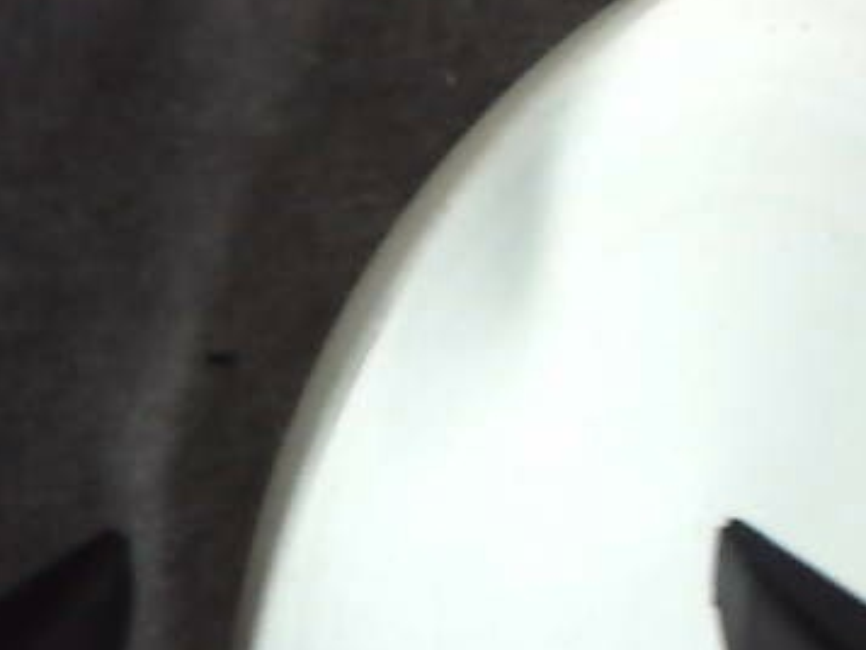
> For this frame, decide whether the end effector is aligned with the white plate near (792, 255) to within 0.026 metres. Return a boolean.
False
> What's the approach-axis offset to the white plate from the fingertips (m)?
0.071
